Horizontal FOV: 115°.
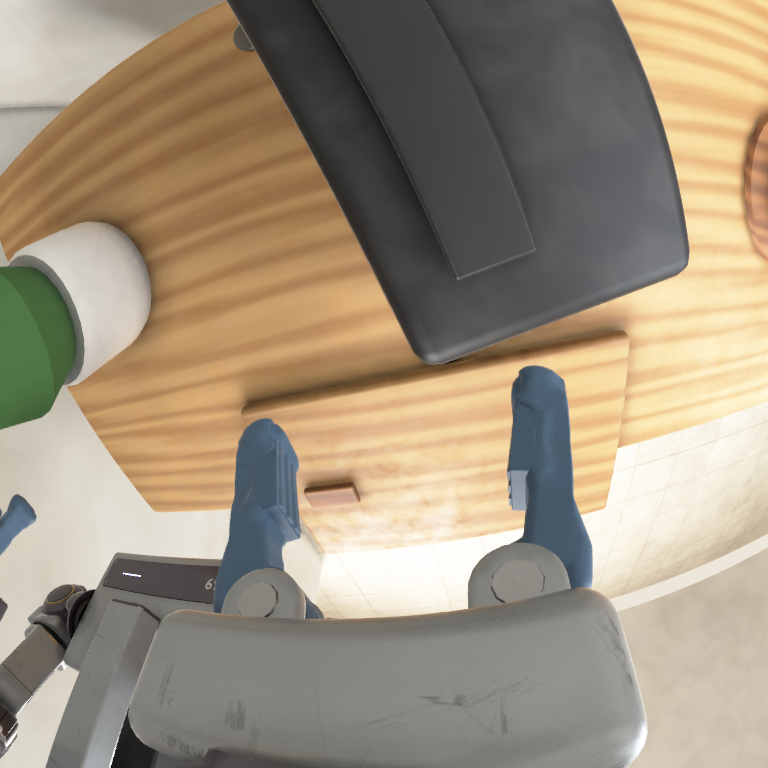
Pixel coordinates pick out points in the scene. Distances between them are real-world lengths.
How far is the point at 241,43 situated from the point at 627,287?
12.03 inches

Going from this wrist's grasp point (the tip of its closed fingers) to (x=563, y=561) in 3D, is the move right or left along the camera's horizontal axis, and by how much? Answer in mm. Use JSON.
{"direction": "right", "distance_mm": 28}

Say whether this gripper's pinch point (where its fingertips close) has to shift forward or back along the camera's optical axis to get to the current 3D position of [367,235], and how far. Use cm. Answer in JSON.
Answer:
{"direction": "forward", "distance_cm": 8.4}

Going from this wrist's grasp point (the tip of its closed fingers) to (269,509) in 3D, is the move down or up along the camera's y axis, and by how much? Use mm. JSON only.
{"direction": "down", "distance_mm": 21}

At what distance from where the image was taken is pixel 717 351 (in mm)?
419

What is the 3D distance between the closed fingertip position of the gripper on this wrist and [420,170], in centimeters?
12.7

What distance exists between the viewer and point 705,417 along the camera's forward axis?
0.48 meters

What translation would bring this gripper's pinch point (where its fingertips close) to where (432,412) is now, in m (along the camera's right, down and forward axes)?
(0.056, 0.024, 0.348)

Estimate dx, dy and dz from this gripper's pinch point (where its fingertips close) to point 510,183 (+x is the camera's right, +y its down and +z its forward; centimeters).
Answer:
(6.0, -11.4, 4.6)

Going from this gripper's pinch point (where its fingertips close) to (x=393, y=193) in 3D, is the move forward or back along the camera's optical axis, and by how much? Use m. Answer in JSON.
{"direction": "forward", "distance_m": 0.068}

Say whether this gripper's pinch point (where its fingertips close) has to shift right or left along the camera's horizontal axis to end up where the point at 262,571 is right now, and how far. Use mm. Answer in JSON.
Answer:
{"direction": "left", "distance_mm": 30}

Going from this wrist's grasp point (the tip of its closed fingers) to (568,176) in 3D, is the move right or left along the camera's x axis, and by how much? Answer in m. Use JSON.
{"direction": "right", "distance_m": 0.100}

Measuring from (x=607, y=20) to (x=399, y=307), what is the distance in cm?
23.0

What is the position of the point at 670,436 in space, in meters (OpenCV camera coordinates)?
(1.524, 0.279, 1.618)

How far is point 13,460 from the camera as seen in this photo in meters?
0.59

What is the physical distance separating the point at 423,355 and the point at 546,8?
0.23 m

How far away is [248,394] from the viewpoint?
498mm

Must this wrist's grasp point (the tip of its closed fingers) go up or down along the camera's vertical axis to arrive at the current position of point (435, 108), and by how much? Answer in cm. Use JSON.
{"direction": "up", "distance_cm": 14.6}

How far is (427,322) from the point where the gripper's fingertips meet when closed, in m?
0.12

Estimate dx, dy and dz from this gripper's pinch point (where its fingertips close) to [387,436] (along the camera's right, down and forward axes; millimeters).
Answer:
(0, 57, 371)
